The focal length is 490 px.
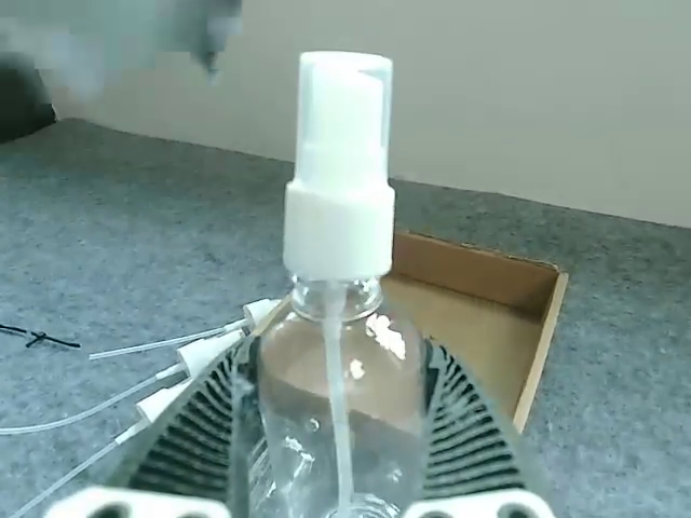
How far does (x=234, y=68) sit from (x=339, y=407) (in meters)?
0.507

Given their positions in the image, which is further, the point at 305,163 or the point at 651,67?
the point at 651,67

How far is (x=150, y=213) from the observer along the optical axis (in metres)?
0.479

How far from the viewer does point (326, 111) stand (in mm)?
83

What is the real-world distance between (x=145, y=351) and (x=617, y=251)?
37.0 centimetres

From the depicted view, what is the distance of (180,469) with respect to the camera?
83mm

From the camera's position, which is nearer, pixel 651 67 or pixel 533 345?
pixel 533 345

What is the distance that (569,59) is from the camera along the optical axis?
39.3 centimetres

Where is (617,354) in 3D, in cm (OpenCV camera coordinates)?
(16.6, 6.1, 31.2)

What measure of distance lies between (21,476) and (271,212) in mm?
285

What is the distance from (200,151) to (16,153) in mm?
236

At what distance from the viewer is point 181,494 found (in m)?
0.079

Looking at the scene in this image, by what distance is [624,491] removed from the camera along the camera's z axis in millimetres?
241

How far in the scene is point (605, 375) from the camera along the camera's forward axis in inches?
11.80

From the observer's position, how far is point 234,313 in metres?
0.357

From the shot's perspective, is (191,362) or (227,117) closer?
(191,362)

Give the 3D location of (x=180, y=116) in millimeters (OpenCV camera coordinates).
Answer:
(-218, -177, 602)

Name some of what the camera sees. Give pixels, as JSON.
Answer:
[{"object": "clear glass bottle", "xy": [335, 416]}]
